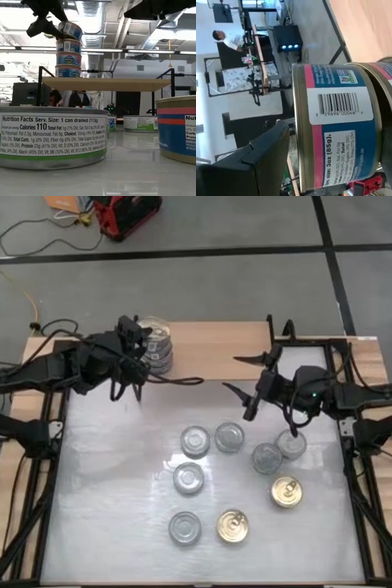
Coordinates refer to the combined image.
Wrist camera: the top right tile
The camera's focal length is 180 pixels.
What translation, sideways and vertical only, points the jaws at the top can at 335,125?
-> 0.0 cm to the right / 1.4 cm up.
